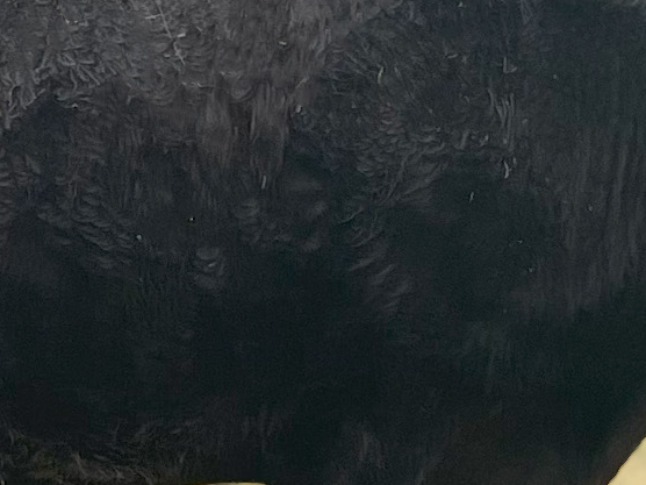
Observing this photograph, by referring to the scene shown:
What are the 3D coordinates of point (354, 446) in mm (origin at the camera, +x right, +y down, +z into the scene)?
(66, 422, 3615)

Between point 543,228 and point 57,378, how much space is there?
1.04 m

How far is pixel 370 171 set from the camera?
3.51 m

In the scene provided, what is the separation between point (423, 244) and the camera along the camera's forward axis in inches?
138

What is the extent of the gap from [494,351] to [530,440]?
265mm

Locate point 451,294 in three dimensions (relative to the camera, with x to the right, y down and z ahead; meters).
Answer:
(0.26, 0.11, 3.53)

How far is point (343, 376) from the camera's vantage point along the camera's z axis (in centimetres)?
357

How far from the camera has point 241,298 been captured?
352 centimetres

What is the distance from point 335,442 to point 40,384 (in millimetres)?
626

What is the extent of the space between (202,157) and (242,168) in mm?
82

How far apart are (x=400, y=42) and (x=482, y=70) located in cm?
18

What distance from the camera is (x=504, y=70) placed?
12.0 feet

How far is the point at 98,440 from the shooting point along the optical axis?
3.64 metres

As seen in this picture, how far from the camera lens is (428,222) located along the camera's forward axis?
351cm

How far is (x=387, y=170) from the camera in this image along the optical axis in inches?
138

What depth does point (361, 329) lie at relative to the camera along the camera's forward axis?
3526 millimetres

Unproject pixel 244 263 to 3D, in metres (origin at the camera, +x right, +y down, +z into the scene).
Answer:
(-0.16, 0.04, 3.51)

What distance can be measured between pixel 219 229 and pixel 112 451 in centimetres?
55
